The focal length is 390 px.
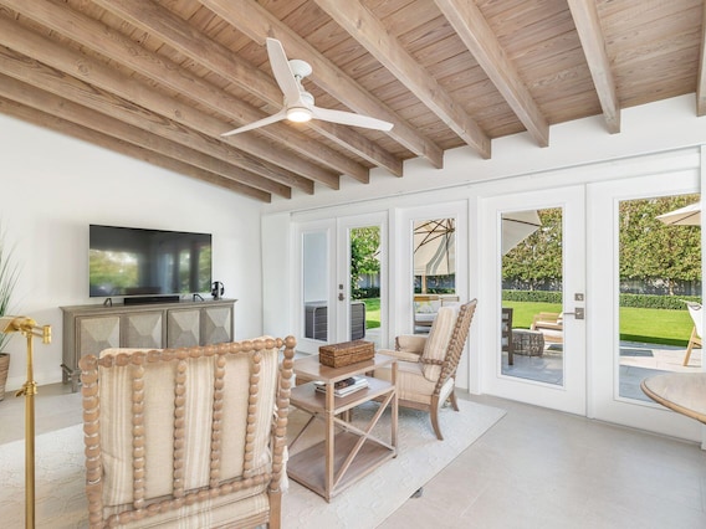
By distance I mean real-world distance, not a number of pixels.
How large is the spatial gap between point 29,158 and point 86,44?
2292mm

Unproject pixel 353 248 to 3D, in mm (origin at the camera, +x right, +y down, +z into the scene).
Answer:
(-1, -210, 5254)

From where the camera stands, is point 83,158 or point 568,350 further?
point 83,158

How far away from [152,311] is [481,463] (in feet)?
12.3

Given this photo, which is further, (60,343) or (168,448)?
(60,343)

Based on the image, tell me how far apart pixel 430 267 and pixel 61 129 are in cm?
441

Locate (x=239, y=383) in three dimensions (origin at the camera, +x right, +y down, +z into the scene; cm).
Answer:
(-43, 44, 142)

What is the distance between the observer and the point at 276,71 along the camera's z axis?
2104mm

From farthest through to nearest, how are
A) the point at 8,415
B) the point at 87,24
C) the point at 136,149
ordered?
the point at 136,149, the point at 8,415, the point at 87,24

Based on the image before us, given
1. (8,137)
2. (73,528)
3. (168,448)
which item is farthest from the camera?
(8,137)

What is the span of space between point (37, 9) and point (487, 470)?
4070 millimetres

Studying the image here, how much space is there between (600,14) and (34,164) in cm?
522

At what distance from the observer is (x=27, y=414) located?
4.30ft

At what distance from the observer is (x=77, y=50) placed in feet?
9.49

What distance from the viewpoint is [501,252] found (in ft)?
13.1

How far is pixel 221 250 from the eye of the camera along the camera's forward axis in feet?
18.9

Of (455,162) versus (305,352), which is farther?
(305,352)

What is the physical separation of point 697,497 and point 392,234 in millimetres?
3346

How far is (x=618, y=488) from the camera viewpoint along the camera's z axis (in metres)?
2.35

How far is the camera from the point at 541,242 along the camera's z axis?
373cm

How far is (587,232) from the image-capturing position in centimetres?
346

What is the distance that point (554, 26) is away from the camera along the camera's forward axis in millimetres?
2346

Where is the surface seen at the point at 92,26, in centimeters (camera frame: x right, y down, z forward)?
(-176, -161, 254)
